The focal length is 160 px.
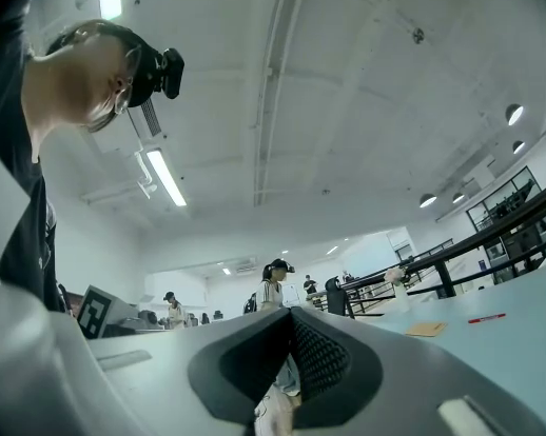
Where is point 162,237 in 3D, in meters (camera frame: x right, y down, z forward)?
(-2.834, 0.457, 3.718)

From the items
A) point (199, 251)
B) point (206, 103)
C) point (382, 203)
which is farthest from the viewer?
point (382, 203)

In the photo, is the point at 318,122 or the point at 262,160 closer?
the point at 318,122

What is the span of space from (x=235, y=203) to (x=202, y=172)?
131.2cm

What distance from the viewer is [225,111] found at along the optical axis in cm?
224.0

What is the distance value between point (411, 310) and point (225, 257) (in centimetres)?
362.8

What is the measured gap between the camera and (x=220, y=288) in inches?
218.86

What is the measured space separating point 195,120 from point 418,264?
3.301 meters

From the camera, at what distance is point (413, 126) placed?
2747 millimetres

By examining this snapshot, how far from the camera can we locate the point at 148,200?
3.162m

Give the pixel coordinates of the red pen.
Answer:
(488, 318)

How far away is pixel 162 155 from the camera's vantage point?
1.984 meters

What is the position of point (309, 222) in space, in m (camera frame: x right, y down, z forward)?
(0.973, 0.121, 4.197)

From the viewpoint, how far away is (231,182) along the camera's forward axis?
3.594 m

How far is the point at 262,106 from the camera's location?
2171 mm

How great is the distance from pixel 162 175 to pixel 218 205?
6.468ft

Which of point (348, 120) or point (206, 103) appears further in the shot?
point (348, 120)

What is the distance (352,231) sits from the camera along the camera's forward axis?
4.131m
